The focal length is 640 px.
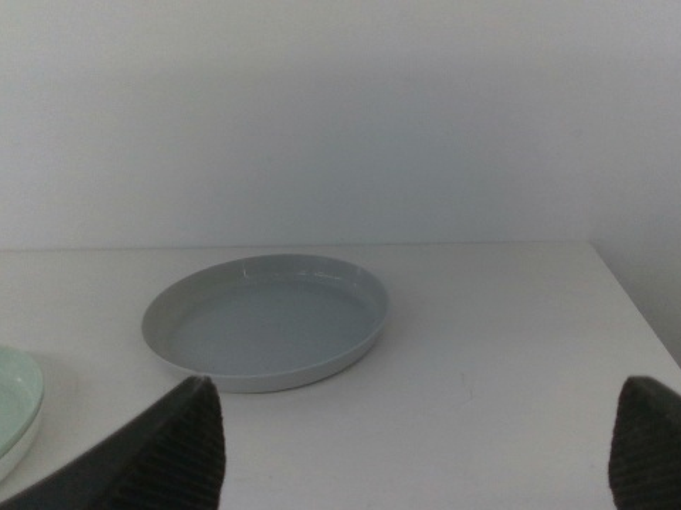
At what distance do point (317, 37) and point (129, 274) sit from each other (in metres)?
0.277

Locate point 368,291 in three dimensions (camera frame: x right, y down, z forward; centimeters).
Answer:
(2.3, 3.0, 53.7)

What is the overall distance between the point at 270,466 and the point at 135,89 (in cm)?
38.2

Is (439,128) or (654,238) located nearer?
(439,128)

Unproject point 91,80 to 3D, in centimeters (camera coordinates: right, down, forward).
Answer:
(-22.3, -15.7, 59.2)

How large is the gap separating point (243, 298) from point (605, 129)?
0.369 m

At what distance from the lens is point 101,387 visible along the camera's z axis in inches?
17.48

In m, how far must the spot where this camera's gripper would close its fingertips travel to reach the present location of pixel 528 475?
0.264

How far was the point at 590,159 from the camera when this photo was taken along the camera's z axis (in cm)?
60.8

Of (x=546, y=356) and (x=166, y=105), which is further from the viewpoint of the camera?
(x=166, y=105)

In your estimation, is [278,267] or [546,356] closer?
[546,356]

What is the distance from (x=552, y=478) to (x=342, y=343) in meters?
0.183

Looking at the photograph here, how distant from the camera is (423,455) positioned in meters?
0.369

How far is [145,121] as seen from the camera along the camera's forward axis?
606 mm

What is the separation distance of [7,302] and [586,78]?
547 mm

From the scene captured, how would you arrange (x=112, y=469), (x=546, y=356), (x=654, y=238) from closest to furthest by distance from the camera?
1. (x=112, y=469)
2. (x=546, y=356)
3. (x=654, y=238)

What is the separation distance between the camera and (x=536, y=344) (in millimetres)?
471

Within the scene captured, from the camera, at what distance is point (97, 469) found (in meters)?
0.085

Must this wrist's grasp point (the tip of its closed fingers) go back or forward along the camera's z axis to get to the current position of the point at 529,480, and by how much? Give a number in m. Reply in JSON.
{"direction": "forward", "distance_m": 0.228}

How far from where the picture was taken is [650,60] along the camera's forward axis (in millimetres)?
567

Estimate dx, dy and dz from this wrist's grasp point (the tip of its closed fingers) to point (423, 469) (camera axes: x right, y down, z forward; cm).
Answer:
(3.3, 8.8, 24.1)

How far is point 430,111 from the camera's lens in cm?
59.2

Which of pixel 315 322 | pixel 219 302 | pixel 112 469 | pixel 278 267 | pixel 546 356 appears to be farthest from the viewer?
pixel 278 267

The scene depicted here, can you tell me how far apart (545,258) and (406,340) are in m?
0.205

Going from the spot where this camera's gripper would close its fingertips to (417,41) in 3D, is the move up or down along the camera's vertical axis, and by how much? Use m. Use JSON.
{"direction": "up", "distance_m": 0.221}

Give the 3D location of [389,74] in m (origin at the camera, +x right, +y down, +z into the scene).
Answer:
(0.044, -0.164, 0.579)

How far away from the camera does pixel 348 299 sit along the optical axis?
1.771 feet
